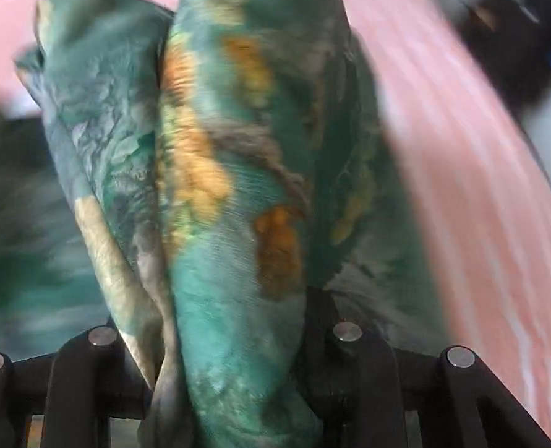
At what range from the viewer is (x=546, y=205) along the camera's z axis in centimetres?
65.1

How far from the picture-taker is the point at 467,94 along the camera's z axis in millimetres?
666

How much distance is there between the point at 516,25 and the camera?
132.6 centimetres

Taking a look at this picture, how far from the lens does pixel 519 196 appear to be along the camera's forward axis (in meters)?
0.60

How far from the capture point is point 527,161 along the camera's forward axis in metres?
0.67

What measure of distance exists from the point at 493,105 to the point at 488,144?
14.6 cm

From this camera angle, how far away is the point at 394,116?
523 mm

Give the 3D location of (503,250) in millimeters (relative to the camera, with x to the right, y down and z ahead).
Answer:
(356, 54, 520)

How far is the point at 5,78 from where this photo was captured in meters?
0.26

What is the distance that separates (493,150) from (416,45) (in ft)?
0.84

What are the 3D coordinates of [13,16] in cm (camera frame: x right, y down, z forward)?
(-27.3, -21.1, 28.8)

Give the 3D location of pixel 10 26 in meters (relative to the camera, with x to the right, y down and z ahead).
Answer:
(-0.268, -0.194, 0.282)

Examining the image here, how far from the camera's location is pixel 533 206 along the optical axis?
0.61m

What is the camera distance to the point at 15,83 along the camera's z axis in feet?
0.87
